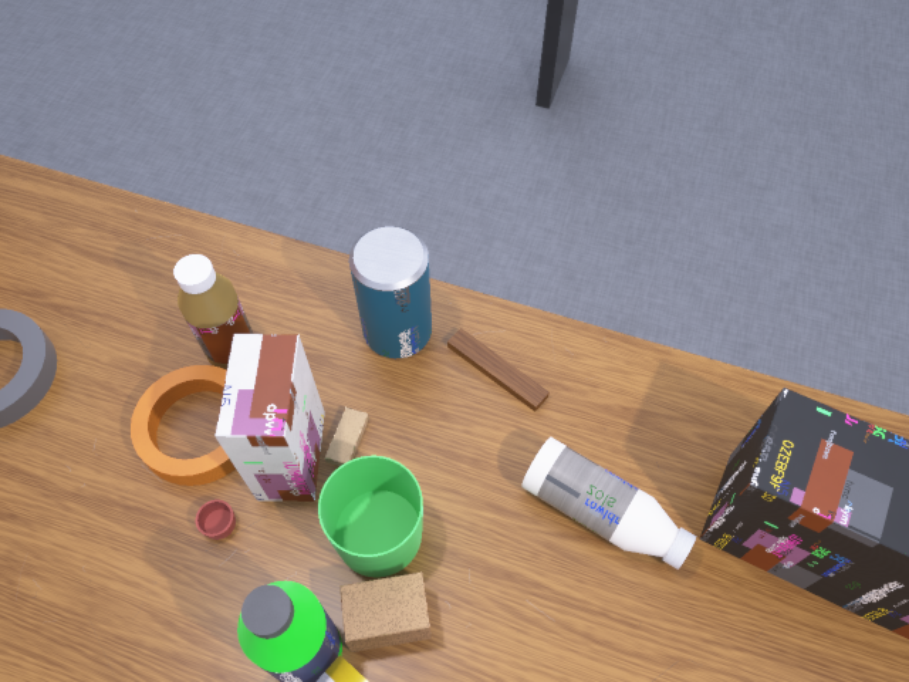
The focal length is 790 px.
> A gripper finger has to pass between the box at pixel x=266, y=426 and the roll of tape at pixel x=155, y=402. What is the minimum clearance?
0.8 centimetres.
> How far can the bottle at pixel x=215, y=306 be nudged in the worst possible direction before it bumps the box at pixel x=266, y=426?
5.5 centimetres.
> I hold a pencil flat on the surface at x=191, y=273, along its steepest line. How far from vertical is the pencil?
90 degrees.
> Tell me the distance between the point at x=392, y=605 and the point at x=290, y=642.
10.2 centimetres.
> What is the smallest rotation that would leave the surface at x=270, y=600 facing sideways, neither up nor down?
90 degrees.
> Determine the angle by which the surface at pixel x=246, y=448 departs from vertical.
0 degrees.
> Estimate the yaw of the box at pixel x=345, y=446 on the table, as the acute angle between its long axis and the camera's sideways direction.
73 degrees.
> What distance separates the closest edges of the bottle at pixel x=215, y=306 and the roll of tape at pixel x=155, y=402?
0.8 centimetres.
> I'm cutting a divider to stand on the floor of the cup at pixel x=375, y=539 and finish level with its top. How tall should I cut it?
6.7 centimetres.
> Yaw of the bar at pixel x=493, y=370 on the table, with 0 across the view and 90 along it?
40 degrees.
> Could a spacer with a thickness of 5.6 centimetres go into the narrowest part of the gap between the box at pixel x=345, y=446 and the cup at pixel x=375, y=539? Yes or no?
No.
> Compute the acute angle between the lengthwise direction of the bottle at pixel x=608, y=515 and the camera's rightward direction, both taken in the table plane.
34 degrees.
